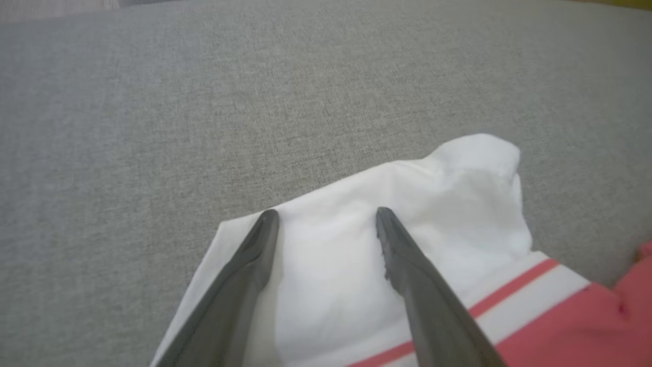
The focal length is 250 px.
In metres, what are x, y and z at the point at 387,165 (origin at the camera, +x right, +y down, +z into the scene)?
(0.026, -0.012, 0.106)

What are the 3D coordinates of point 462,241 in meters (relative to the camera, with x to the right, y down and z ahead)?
(0.053, 0.018, 0.096)

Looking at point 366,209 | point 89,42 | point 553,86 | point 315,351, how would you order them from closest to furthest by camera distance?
point 315,351 < point 366,209 < point 89,42 < point 553,86

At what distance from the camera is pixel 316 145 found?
11.4 cm

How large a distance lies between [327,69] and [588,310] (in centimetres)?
15.0

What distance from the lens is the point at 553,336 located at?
0.079 meters

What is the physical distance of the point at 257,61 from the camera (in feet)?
0.426

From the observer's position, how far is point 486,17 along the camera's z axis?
0.575 ft

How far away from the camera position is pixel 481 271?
92mm

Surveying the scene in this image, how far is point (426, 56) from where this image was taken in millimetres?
147

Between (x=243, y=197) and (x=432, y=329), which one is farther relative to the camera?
(x=243, y=197)

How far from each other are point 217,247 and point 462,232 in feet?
0.306

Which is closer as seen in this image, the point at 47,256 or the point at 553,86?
the point at 47,256

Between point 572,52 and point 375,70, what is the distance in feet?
0.532

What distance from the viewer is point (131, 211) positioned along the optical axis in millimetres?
94

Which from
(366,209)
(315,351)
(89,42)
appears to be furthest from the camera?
(89,42)

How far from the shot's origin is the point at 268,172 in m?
0.106

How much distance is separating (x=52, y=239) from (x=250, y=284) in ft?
0.265

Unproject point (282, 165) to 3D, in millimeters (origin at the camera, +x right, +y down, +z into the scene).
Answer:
(-19, -13, 108)

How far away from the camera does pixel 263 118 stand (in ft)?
0.380

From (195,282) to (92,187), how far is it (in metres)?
0.058
